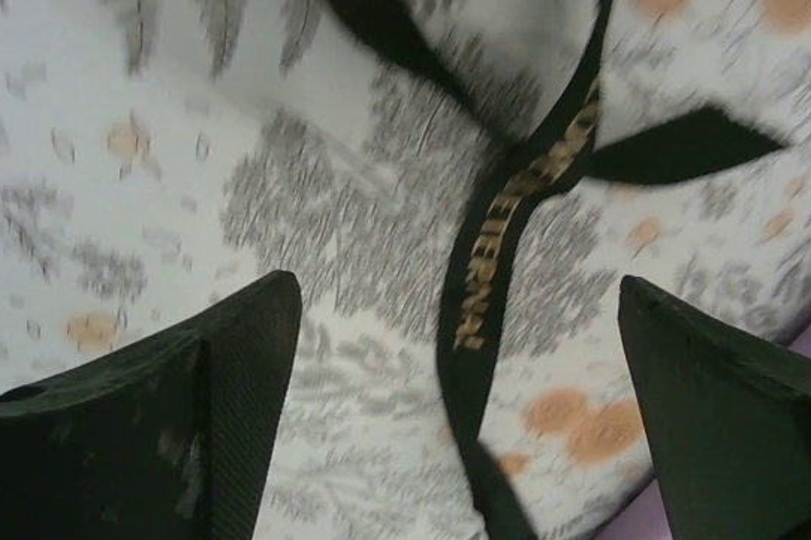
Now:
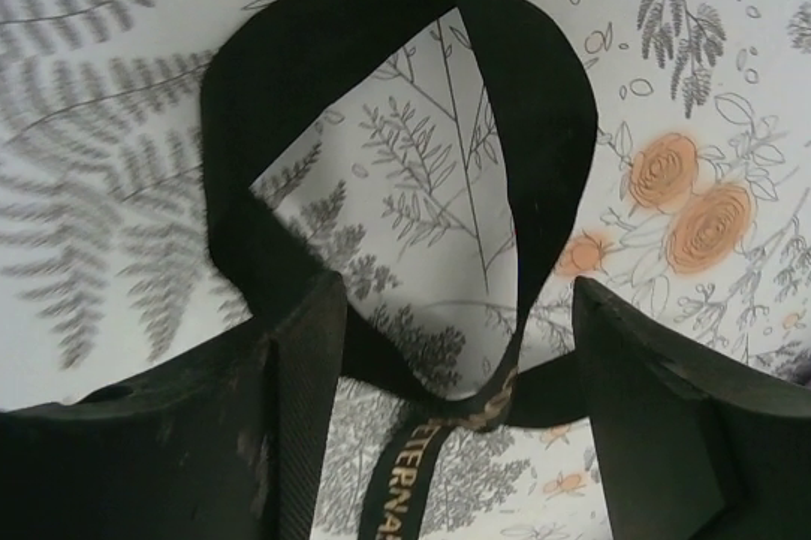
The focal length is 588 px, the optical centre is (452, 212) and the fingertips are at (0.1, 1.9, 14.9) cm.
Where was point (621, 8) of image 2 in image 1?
out of view
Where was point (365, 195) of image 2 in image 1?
out of view
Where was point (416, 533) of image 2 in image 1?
[496, 349]
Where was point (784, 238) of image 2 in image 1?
out of view
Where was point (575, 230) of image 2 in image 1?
out of view
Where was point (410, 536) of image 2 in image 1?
[491, 342]
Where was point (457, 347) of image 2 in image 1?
[532, 100]
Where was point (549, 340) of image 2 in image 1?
[631, 107]
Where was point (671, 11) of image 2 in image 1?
out of view
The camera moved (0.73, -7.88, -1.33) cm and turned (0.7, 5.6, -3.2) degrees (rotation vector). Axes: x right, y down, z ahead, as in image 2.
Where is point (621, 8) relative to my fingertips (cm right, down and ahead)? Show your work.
Match in image 1: out of view, so can't triangulate
Estimated depth ≈ 15.7 cm
Right of the camera = (x - centre x) × depth / focal length = (621 - 452) × 15.7 / 588 = 4.5 cm
Down from the camera = (y - centre y) × depth / focal length = (8 - 212) × 15.7 / 588 = -5.4 cm
From the fingertips = (right, down, depth) - fingertips = (4.5, -5.4, 15.7) - (0.1, 1.9, 14.9) = (4.4, -7.3, 0.8) cm
Between the fingers? no
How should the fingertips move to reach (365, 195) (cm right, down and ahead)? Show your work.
Match in image 1: out of view, so can't triangulate
Estimated depth ≈ 15.9 cm
Right of the camera = (x - centre x) × depth / focal length = (365 - 452) × 15.9 / 588 = -2.4 cm
Down from the camera = (y - centre y) × depth / focal length = (195 - 212) × 15.9 / 588 = -0.5 cm
From the fingertips = (right, down, depth) - fingertips = (-2.4, -0.5, 15.9) - (0.1, 1.9, 14.9) = (-2.5, -2.4, 1.0) cm
Between the fingers? no
